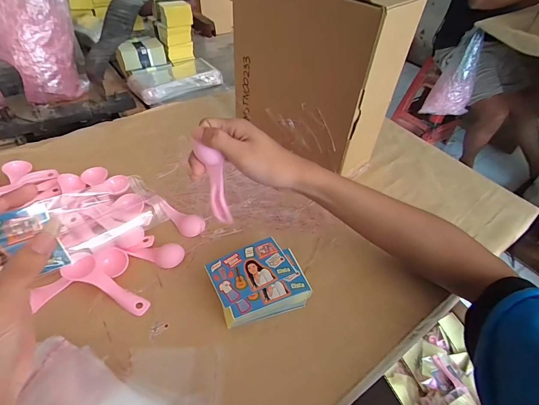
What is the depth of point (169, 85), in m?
0.683
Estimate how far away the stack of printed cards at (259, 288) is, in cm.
35.5
